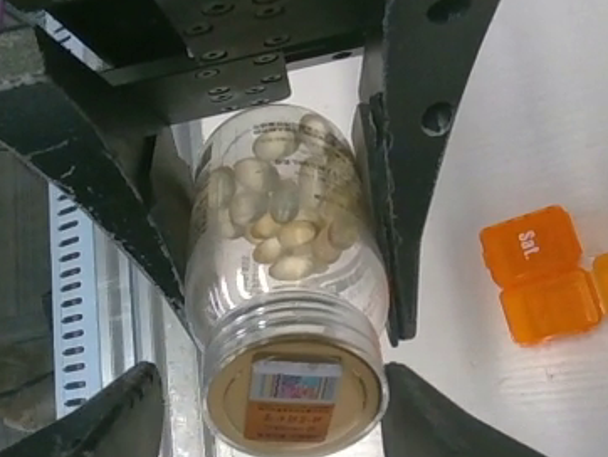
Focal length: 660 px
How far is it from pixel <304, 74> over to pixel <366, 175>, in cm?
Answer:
23 cm
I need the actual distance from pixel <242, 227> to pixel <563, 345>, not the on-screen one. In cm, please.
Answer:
21 cm
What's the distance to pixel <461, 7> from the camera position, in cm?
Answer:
12 cm
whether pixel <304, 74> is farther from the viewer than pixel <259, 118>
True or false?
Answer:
true
